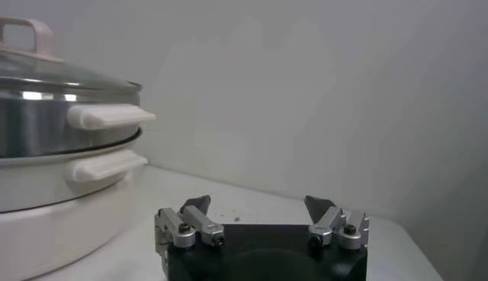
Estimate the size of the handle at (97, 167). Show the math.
Real size ~ 8.8 cm
Edge pixels: (66, 175), (142, 157)
Size in pixels = sqrt((142 - 66)**2 + (175 - 157)**2) = 78 px
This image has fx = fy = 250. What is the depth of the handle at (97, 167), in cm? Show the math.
Depth = focal length * real size / size in pixels = 250 * 8.8 / 78 = 28.2 cm
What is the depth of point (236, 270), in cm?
12.2
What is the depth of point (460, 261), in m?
0.544
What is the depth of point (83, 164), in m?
0.265
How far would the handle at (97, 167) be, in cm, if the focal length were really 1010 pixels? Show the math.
Depth = focal length * real size / size in pixels = 1010 * 8.8 / 78 = 113.9 cm
